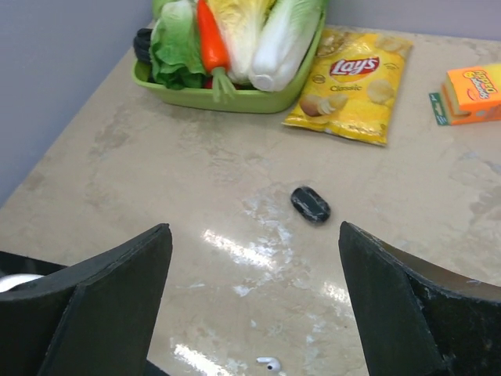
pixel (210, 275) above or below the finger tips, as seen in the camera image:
below
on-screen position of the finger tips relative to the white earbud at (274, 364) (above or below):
above
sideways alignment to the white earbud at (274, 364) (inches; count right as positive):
+0.9
